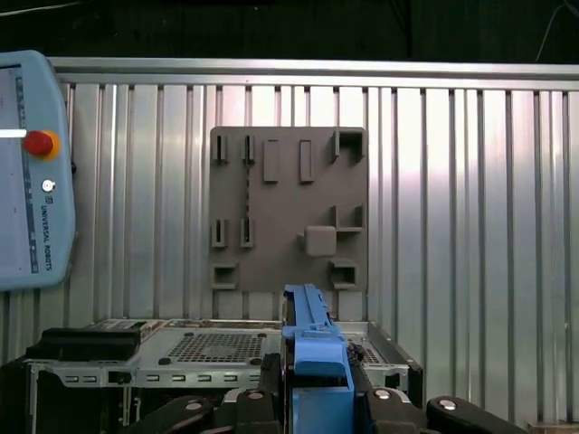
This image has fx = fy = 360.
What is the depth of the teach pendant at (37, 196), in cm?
44.4
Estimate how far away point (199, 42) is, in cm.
130.7
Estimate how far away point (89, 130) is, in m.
0.476
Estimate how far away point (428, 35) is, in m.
1.310
